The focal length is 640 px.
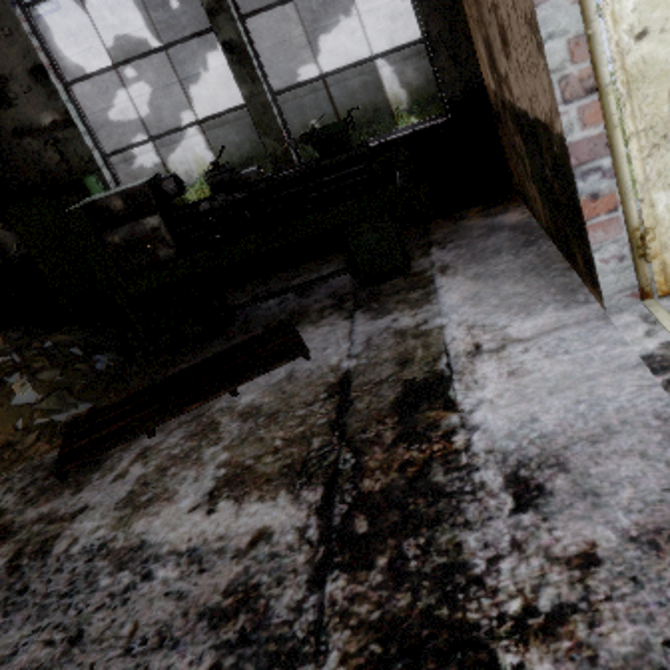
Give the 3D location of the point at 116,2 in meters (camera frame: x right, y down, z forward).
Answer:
(-5.04, -7.87, 15.53)

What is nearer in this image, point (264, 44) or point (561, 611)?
point (561, 611)

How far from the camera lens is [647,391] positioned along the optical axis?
10.4 feet

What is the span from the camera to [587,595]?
2.34 m

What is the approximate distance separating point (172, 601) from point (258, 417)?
1.51 meters

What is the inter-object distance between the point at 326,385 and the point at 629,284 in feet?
7.16

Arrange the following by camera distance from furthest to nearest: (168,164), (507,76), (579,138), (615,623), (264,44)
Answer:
(168,164) → (264,44) → (507,76) → (579,138) → (615,623)

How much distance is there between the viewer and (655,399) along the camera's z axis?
308 centimetres

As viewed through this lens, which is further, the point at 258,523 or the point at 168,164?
the point at 168,164

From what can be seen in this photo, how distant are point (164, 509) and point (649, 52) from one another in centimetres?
382

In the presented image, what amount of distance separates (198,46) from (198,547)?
14894 mm

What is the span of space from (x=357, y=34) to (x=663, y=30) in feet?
44.3

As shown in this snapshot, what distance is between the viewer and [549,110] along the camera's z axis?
3681mm

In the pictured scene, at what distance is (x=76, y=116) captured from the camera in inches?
275

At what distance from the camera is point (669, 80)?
3.23 m

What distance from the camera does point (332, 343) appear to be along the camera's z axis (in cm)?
522

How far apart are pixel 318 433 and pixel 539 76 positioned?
2.59m

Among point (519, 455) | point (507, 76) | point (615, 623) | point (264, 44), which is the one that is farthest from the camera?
point (264, 44)

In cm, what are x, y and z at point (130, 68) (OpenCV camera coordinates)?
(-490, -656, 1617)

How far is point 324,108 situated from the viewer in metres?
16.2

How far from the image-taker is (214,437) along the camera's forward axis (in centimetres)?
461

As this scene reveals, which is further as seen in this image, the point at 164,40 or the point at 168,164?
the point at 168,164

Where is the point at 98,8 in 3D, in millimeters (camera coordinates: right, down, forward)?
(-5473, -7747, 15638)
